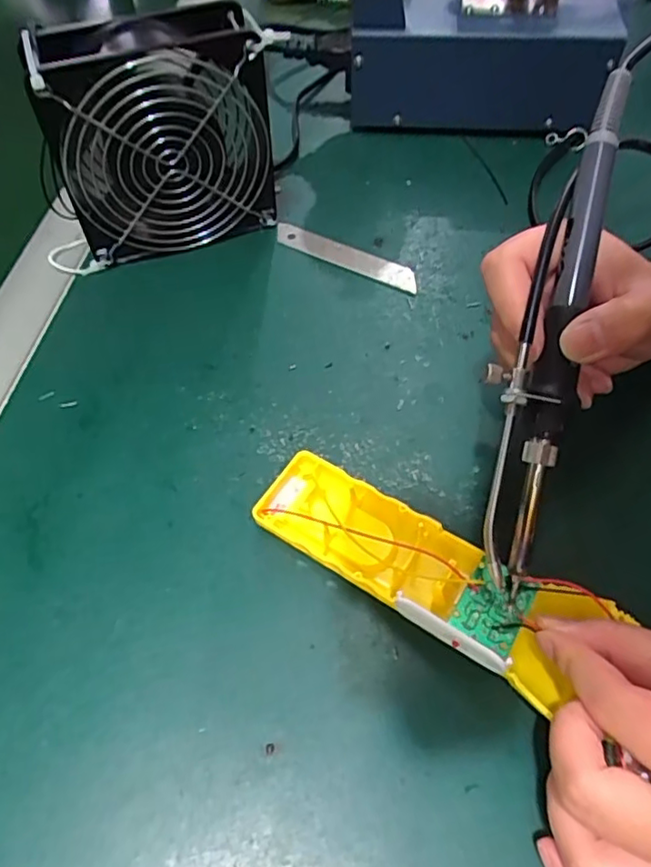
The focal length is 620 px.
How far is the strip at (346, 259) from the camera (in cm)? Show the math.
Edges: (277, 230), (416, 283)
Real span across the view ~ 9.7 cm
Apparent span = sqrt((416 - 277)**2 + (283 - 230)**2) = 149 px
Distance from the camera = focal length * real span / apparent span = 620 * 9.7 / 149 = 40.4 cm
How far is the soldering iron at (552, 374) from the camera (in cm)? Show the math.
Edges: (622, 68), (492, 581)
Real span across the view ~ 21.2 cm
Apparent span = sqrt((622 - 492)**2 + (581 - 68)**2) = 529 px
Distance from the camera = focal length * real span / apparent span = 620 * 21.2 / 529 = 24.8 cm
